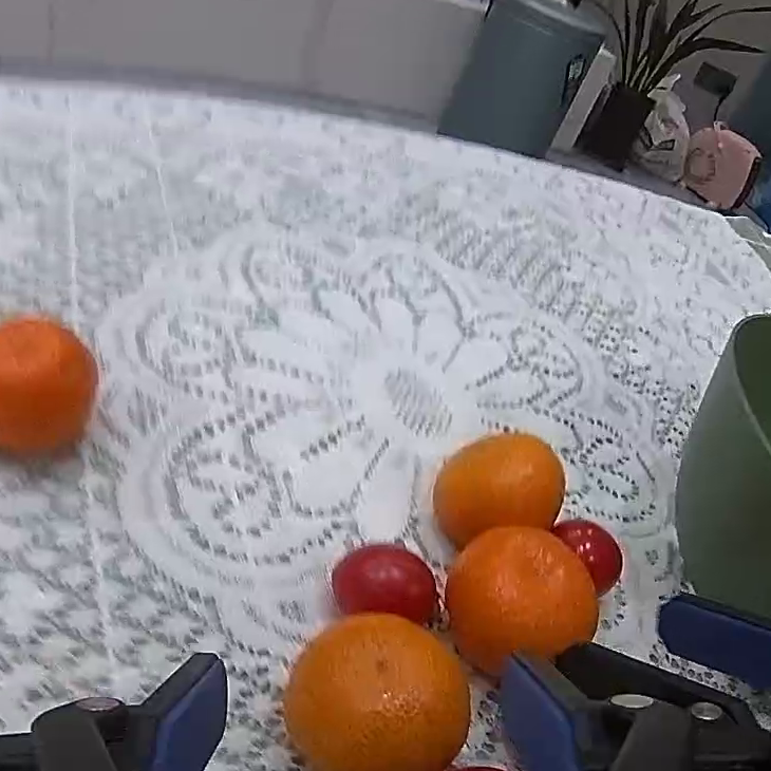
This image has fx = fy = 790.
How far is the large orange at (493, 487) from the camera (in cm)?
26.7
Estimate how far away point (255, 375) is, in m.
0.299
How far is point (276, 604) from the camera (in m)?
0.234
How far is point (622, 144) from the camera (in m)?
1.934
